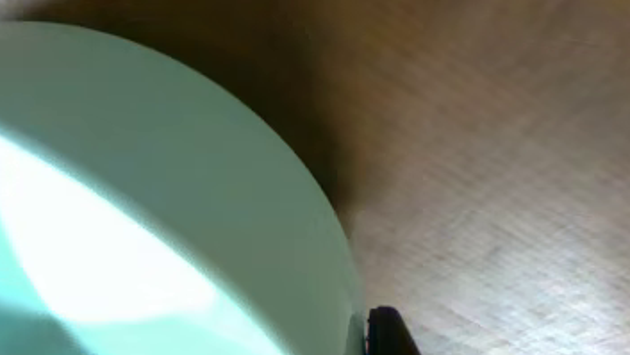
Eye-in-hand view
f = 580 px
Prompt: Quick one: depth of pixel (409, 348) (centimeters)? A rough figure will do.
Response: 8 centimeters, roughly.

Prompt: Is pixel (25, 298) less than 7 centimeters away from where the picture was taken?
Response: no

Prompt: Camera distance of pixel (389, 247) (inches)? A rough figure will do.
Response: 5 inches or so.

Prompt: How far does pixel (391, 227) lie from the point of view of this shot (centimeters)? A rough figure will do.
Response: I'd say 11 centimeters.

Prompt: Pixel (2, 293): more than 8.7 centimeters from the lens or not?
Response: yes

